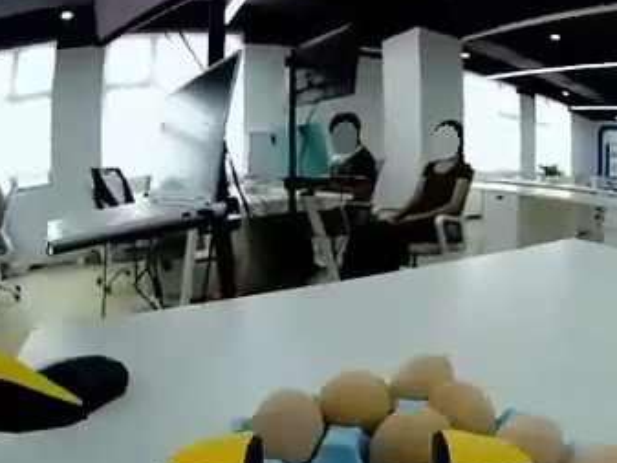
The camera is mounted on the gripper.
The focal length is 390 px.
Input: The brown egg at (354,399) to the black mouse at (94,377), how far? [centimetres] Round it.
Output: 21 cm.
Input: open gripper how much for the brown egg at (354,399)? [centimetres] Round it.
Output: 4 cm.
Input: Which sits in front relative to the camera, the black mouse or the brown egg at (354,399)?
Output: The brown egg.
